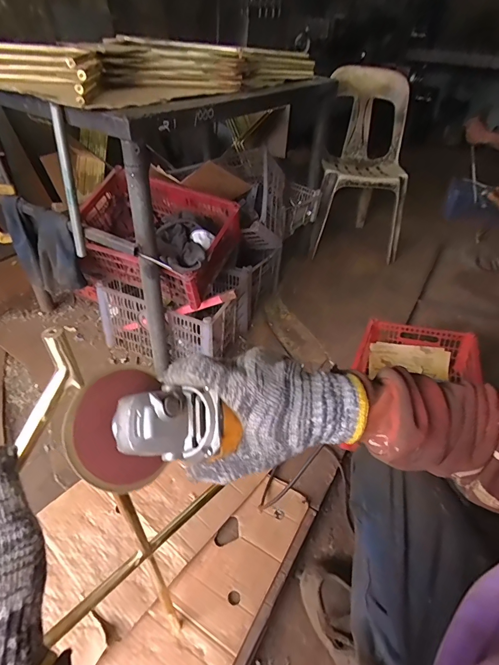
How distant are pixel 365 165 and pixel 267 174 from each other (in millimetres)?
644

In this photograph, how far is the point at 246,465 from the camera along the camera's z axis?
1.022 ft

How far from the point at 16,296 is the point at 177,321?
2.451 ft

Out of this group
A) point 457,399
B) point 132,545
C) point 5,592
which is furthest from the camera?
point 132,545

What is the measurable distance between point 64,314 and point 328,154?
1262mm

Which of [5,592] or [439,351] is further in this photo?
[439,351]

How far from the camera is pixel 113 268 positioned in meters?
1.035

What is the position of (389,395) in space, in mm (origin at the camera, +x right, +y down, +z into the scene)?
(129, 58, 336)

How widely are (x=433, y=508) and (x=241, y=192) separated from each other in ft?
3.377

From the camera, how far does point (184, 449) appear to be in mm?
302

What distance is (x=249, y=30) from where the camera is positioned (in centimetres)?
199.4

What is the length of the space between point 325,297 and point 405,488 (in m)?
1.126

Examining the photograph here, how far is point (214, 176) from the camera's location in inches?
46.46

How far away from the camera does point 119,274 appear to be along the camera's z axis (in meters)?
1.049

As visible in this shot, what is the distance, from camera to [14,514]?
25.7cm

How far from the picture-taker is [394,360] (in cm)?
116.3

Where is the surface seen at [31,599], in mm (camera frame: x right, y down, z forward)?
(-152, 186, 253)

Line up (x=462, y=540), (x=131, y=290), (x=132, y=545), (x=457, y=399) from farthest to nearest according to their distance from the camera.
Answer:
(x=131, y=290)
(x=132, y=545)
(x=462, y=540)
(x=457, y=399)

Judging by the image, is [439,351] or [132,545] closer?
[132,545]

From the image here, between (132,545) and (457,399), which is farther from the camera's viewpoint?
(132,545)

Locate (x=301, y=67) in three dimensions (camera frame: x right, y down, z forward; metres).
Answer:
(0.166, -0.845, 1.158)

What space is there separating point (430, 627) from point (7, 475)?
47.7 cm

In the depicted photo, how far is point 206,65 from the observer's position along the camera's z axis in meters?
0.909
